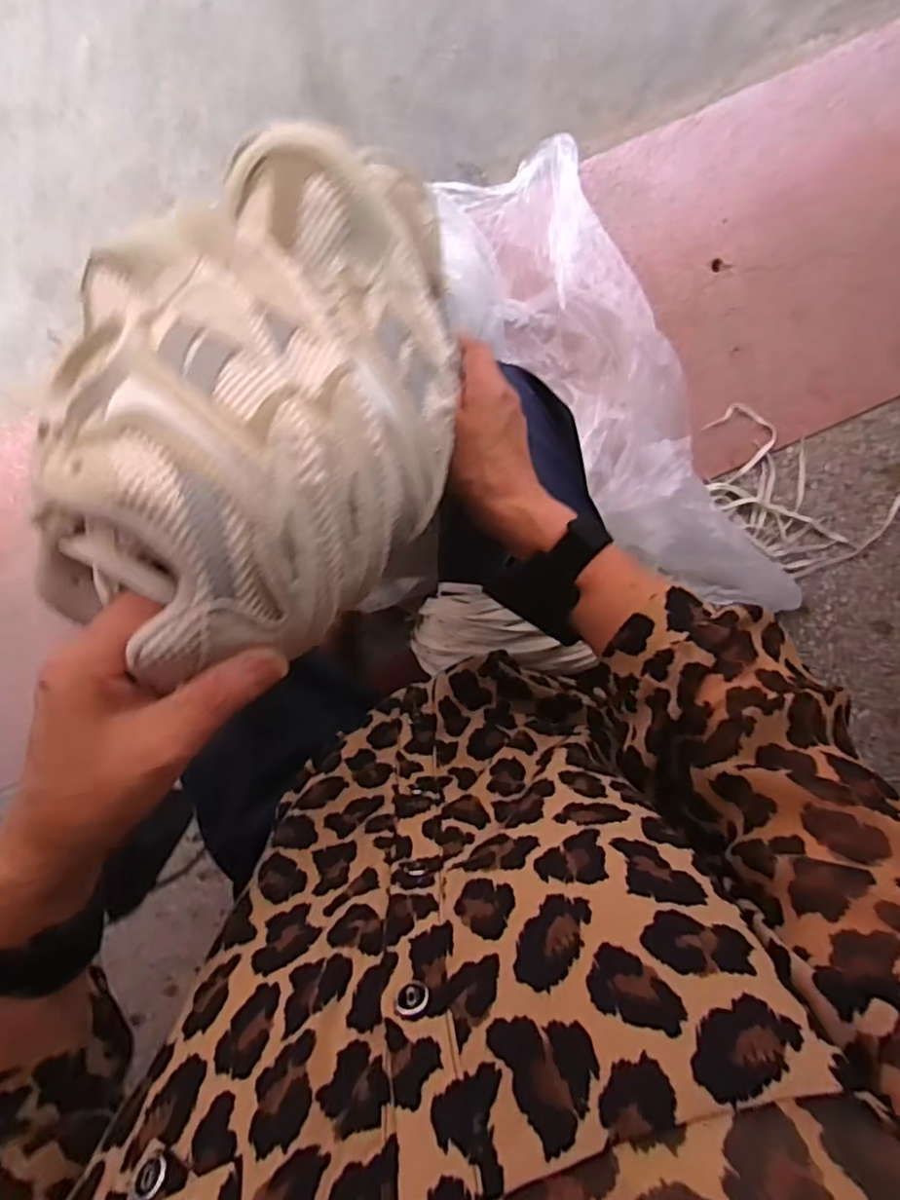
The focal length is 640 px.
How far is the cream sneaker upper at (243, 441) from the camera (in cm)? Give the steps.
Edges: (286, 122), (289, 659)
Actual size ≈ 23.4 cm
Size in pixels = sqrt((289 - 286)^2 + (659 - 122)^2) = 537 px
Depth = focal length * actual size / size in pixels = 640 * 23.4 / 537 = 27.9 cm
